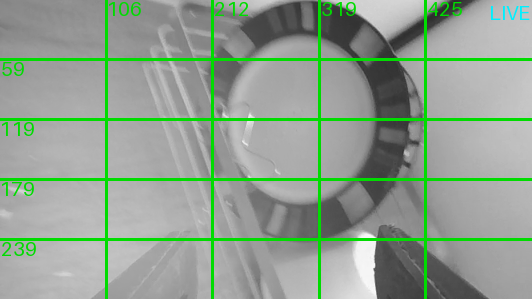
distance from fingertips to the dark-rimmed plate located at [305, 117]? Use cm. 28.0 cm
